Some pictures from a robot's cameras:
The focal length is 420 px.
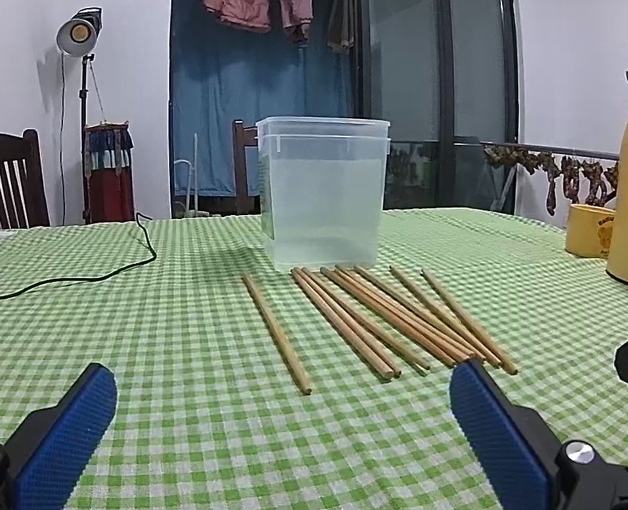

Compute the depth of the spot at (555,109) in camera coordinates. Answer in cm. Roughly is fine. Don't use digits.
two hundred fifty-eight centimetres

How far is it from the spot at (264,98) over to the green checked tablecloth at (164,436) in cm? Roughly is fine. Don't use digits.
three hundred thirty-seven centimetres

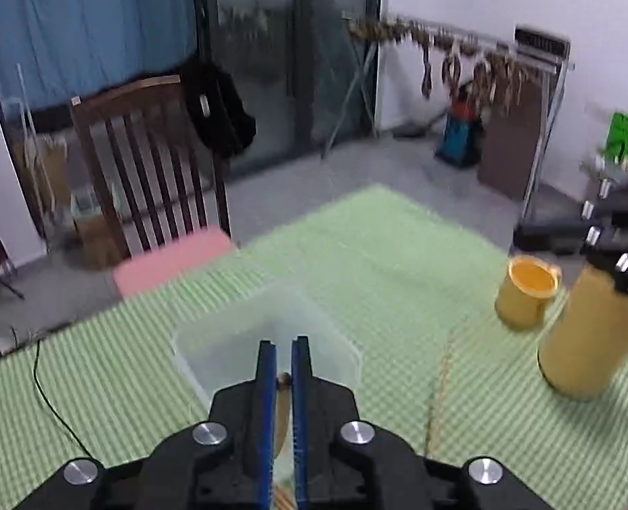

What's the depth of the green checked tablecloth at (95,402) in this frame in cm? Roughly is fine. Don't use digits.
fifty-one centimetres

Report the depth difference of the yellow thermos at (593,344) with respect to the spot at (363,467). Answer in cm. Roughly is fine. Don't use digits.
forty centimetres

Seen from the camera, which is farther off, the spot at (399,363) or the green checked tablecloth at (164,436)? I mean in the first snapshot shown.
the spot at (399,363)

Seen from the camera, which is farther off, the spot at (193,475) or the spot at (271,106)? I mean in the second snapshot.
the spot at (271,106)

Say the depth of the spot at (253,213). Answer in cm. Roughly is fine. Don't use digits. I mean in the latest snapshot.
two hundred nineteen centimetres

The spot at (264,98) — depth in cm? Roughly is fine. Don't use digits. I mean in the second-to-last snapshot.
three hundred twenty-five centimetres

